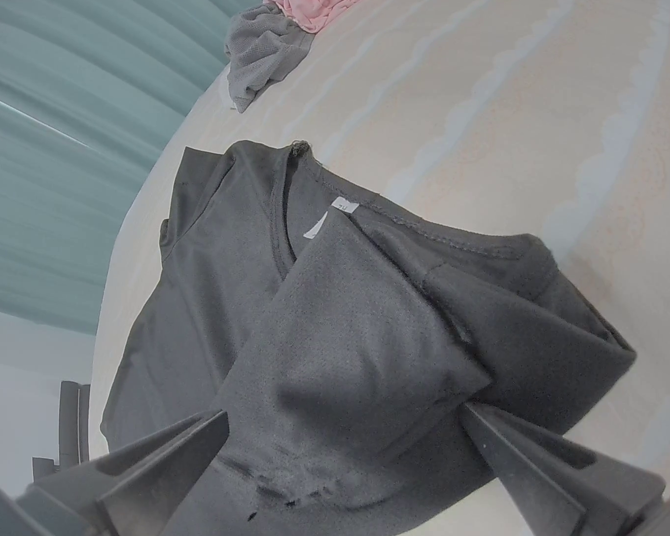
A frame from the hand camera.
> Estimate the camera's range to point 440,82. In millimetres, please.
140
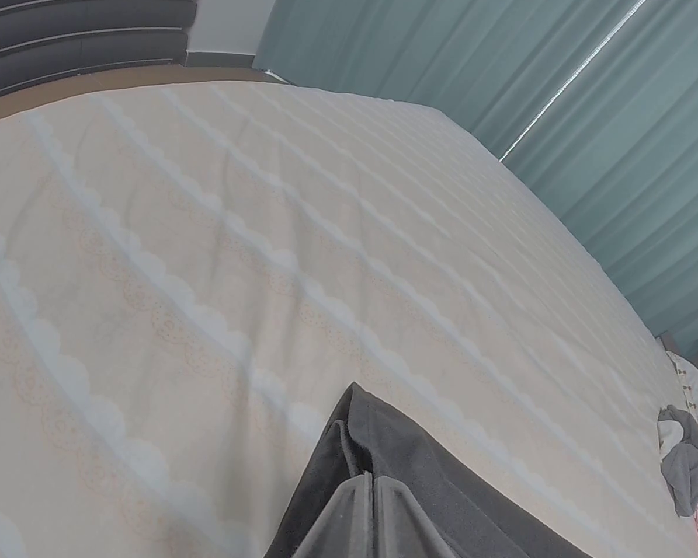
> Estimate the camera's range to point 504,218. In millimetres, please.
591
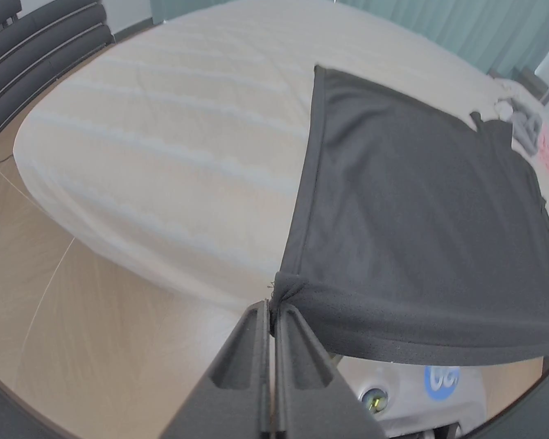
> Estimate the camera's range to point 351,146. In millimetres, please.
222
